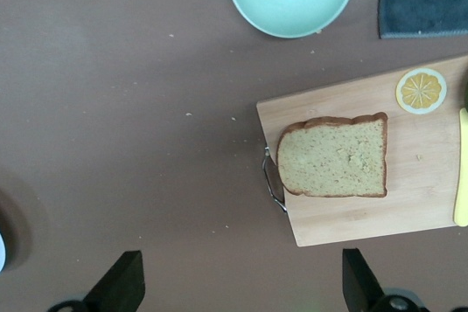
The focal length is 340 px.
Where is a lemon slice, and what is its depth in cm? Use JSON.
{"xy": [422, 88], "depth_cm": 40.8}
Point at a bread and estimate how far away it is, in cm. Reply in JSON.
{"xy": [329, 156], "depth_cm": 44.3}
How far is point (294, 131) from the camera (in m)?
0.435
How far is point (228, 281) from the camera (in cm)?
58.4
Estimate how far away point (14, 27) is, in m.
0.460
